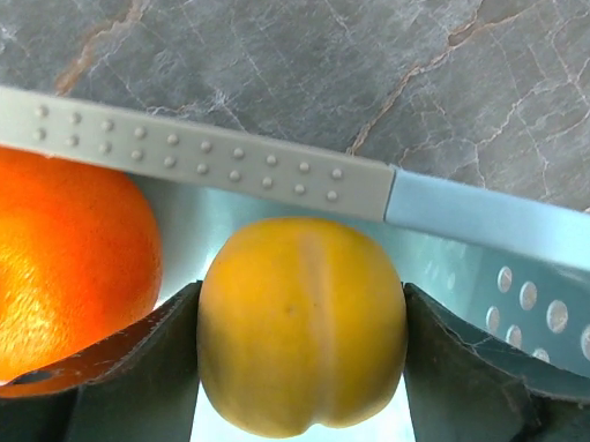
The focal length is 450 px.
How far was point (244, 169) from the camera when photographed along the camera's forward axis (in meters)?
0.088

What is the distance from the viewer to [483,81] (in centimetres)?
16.2

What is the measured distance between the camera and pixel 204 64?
0.164 metres

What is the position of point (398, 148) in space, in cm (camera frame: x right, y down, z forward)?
(3.9, -2.7, 16.7)

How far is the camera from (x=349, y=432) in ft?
0.613

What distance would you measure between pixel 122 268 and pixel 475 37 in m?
0.141

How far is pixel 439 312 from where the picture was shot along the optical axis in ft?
0.369

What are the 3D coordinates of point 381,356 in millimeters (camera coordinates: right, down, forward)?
(22, 35, 114)

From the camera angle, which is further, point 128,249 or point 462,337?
point 128,249

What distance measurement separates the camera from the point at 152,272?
0.145 metres

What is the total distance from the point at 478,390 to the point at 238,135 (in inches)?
2.52

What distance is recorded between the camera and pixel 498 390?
0.069m

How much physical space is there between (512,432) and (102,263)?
4.31 inches

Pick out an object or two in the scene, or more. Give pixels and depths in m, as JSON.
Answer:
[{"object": "yellow fruit", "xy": [303, 324], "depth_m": 0.108}, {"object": "light-blue basket", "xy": [516, 225], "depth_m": 0.088}, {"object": "orange fruit", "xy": [36, 260], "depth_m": 0.121}]

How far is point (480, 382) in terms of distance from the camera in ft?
0.249

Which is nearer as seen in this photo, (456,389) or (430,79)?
(456,389)

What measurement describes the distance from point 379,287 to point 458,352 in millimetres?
33
